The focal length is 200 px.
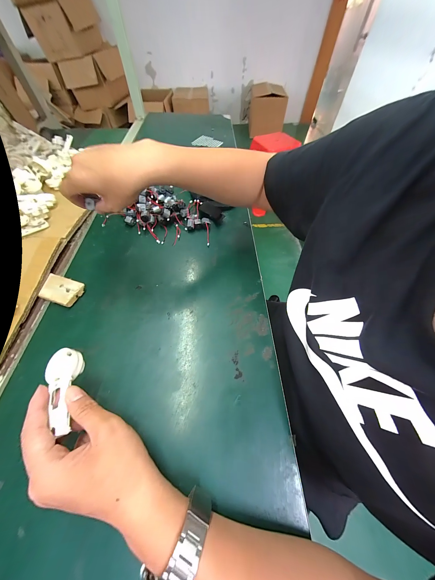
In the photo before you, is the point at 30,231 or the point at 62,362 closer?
the point at 62,362

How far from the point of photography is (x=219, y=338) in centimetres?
33.8

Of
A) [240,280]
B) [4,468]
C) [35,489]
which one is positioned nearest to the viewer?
[35,489]

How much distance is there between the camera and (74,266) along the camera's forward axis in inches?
16.24

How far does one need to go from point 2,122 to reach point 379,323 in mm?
1011

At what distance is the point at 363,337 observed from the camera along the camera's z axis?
0.174 m

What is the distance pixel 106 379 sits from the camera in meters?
0.286

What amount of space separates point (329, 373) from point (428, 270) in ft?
0.490

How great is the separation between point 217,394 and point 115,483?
0.148m

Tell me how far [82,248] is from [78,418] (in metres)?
0.365

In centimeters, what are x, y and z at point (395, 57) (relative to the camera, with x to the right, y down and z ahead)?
(82.7, -107.5, 91.8)

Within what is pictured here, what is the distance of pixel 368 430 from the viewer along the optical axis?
18.1cm

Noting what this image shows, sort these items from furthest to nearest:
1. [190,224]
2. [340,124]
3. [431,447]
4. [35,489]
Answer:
[340,124], [190,224], [35,489], [431,447]

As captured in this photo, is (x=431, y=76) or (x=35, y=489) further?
(x=431, y=76)

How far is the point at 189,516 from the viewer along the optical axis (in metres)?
0.174

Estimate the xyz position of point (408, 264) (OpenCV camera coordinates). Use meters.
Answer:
(0.149, -0.020, 0.155)

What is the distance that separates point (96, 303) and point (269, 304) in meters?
0.396

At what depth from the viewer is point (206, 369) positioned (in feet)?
1.007

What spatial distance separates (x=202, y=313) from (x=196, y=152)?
25.9cm

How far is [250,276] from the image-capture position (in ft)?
1.381

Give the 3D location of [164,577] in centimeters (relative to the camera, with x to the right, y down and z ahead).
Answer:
(-4.1, 21.9, 15.1)

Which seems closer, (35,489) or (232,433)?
(35,489)

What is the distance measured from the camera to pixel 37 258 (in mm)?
379
